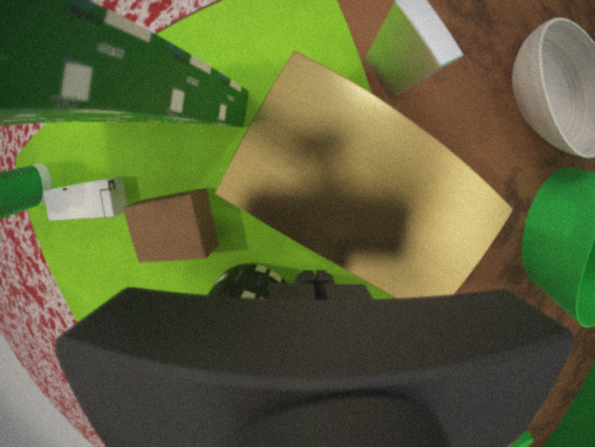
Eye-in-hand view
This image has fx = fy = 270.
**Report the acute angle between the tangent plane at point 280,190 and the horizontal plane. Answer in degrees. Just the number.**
0

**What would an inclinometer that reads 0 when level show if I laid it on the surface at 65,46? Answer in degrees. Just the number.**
90

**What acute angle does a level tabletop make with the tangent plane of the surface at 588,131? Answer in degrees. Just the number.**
76

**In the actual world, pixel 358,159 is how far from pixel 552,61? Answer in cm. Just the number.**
24

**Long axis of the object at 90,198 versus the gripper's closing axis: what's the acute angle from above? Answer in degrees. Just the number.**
4

